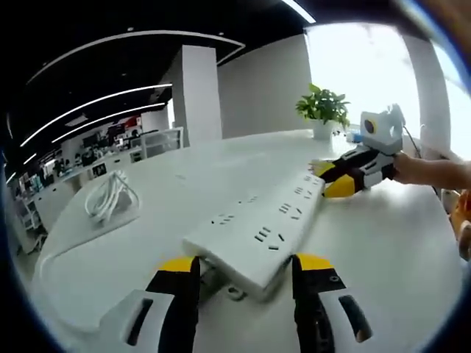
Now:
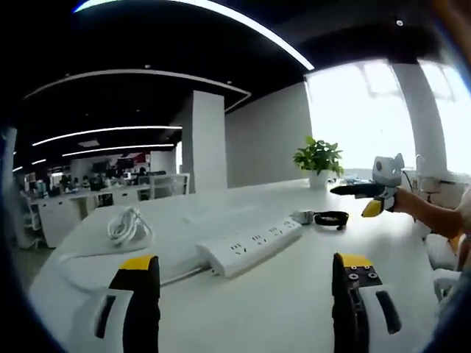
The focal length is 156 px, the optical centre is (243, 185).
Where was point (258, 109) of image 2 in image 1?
[253, 60]
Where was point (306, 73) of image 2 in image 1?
[306, 26]
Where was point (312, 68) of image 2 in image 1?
[313, 21]
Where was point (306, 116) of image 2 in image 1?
[306, 68]
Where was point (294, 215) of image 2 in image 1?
[314, 166]
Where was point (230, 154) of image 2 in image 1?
[225, 106]
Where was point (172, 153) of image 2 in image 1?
[164, 112]
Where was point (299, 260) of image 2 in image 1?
[339, 225]
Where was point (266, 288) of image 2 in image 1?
hidden
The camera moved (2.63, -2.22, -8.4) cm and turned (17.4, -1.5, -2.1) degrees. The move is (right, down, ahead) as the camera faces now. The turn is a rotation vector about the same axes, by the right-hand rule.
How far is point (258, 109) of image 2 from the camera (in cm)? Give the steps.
Match in image 1: (253, 60)
Lens distortion: too large to triangulate
Estimated depth ≈ 306.9 cm
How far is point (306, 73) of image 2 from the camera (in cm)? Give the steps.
Match in image 1: (306, 26)
Lens distortion: too large to triangulate
Estimated depth ≈ 209.5 cm
